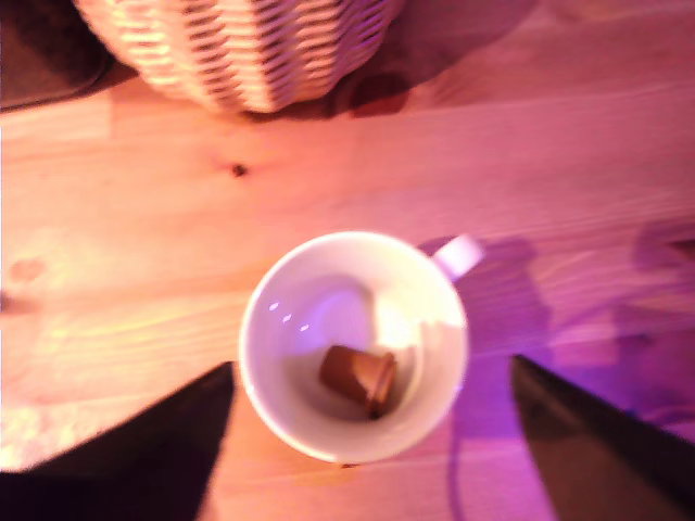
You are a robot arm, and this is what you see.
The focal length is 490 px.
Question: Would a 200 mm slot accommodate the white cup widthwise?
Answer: Yes

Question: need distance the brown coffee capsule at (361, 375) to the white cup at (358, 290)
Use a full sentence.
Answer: The vector from the brown coffee capsule at (361, 375) to the white cup at (358, 290) has a length of 44 mm.

